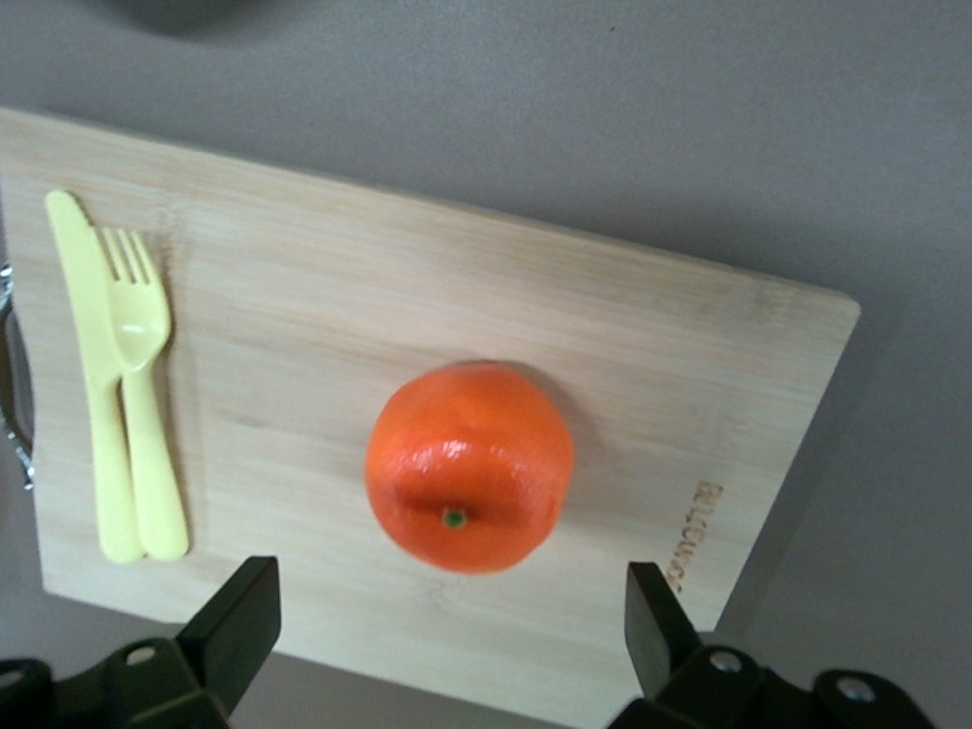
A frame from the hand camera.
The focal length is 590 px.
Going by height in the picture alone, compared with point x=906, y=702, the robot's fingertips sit higher.
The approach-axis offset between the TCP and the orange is 0.028 m.
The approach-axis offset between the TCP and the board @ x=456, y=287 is 0.069 m.
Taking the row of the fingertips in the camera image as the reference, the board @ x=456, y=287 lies above it.
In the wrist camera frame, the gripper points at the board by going up.
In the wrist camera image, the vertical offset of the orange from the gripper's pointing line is 0.031 m up.
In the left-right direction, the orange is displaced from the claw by 0.003 m to the right.
